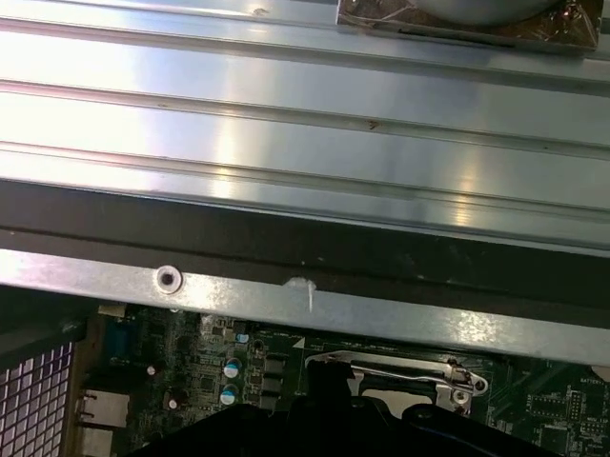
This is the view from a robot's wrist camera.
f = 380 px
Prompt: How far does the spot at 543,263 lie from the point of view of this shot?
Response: 2.5 inches

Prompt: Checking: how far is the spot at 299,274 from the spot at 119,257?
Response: 1.3 inches

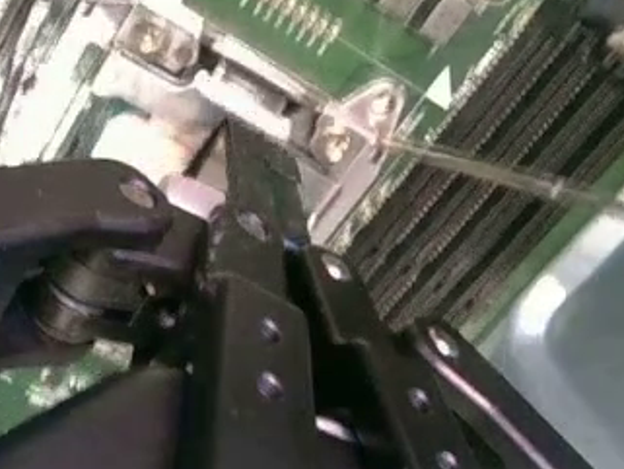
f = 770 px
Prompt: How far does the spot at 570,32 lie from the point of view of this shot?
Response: 6.3 inches

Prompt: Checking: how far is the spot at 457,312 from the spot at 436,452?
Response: 4.7 inches

